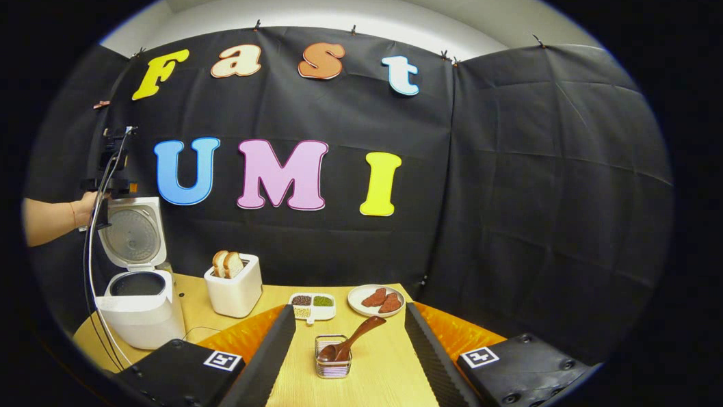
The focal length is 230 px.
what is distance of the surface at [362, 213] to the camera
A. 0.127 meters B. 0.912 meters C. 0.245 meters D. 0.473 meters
B

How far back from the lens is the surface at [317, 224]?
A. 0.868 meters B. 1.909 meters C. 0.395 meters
A

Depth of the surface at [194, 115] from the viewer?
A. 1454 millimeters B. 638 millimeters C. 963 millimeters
B

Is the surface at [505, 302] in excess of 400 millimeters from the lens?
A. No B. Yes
B

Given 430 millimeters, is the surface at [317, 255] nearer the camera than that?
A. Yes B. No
B

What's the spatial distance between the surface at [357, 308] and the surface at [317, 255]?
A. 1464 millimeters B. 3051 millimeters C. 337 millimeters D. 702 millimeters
C

